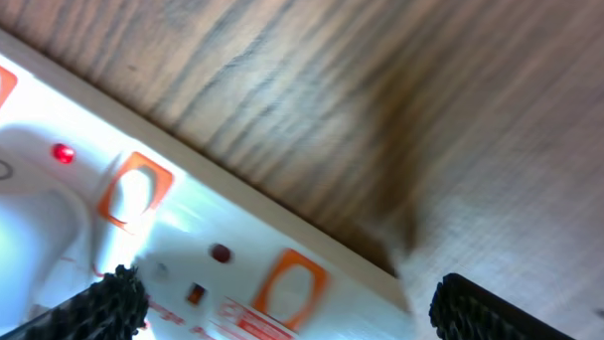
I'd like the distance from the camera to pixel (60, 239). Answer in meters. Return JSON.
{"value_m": 0.075}
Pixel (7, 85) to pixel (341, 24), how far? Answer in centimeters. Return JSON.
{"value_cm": 10.0}
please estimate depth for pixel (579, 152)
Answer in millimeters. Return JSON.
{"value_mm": 98}
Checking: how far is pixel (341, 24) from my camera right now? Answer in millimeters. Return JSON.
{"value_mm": 97}
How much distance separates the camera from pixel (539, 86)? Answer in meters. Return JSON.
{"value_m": 0.095}
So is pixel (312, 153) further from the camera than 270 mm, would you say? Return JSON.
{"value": false}
